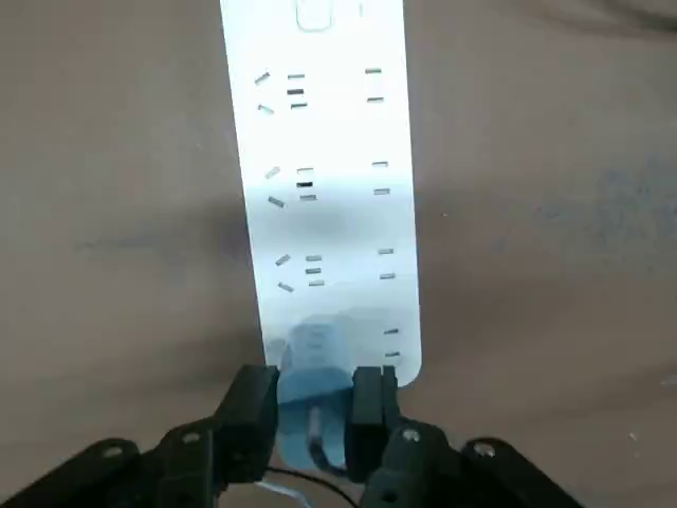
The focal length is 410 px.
Work out whether the point at (321,491) or the point at (28,120) is the more distant one. That would be the point at (321,491).
what's the real distance the point at (251,459) to the point at (108,141)
Answer in mm. About 172 millimeters apart.
How far back from the lens is the point at (108,141)? Answer in mm. About 200 millimeters.
